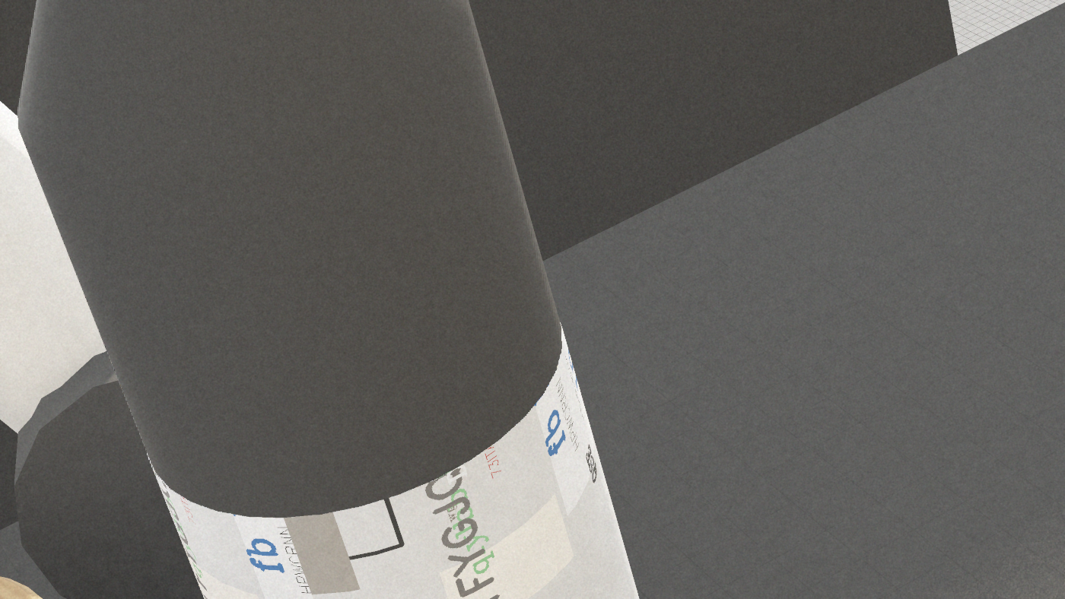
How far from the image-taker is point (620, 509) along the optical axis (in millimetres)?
745

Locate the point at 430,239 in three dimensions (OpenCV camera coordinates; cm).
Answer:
(-1.9, -1.1, 48.6)

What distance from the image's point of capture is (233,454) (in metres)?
0.502

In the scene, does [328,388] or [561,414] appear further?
[561,414]

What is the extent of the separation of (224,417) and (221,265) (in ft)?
0.115

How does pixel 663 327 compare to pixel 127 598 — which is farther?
pixel 663 327

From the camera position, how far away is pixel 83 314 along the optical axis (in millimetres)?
593

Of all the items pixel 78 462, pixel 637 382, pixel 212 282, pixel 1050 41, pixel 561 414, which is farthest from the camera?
pixel 1050 41

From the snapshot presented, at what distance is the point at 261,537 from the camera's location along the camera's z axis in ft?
1.681

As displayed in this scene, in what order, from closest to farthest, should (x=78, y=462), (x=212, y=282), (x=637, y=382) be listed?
1. (x=212, y=282)
2. (x=78, y=462)
3. (x=637, y=382)

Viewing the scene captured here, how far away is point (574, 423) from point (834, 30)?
0.813 meters

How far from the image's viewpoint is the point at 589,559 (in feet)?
1.779

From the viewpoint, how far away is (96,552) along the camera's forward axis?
0.607 meters

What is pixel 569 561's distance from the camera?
53.5cm

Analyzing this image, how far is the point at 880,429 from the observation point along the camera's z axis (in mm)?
747

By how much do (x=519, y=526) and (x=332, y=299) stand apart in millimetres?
69

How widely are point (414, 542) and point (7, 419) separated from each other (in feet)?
0.465

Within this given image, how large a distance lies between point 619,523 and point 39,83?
0.297m

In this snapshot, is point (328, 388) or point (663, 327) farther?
point (663, 327)

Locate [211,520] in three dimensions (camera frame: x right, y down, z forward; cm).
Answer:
(-6.2, 4.3, 51.8)

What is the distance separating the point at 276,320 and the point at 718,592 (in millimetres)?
253

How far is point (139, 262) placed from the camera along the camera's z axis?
1.579ft

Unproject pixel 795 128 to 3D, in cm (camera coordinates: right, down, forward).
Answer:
(13.2, -8.6, 133.3)
